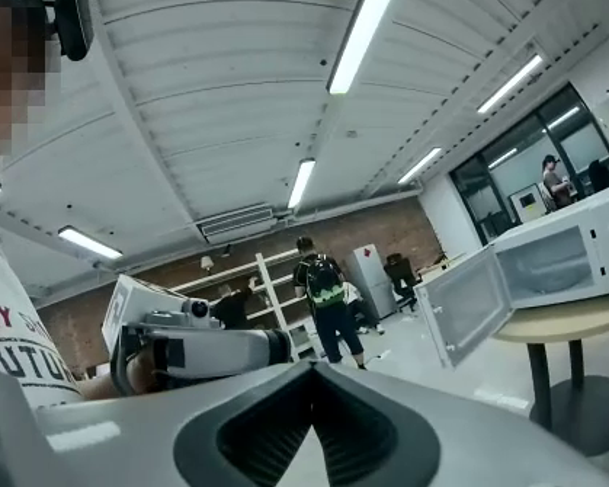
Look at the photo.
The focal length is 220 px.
Compute the norm of the vector from the point at (445, 74) to the point at (135, 172). Measure in metres. Number only.
4.02

camera to the point at (429, 138) distance pls
Measure in metres. Number only.
3.41

How far off is the point at (429, 138) from the point at (127, 207), in metres? Number only.
4.99

In this image, which is closer: the point at (233, 231) or the point at (127, 207)?
point at (127, 207)

Could you estimate how far the point at (135, 172) is from the camera, in metres? Number only.
2.22

From the camera's point of view, how much farther is the point at (377, 154) than the point at (156, 186), in metres? Number only.
1.25

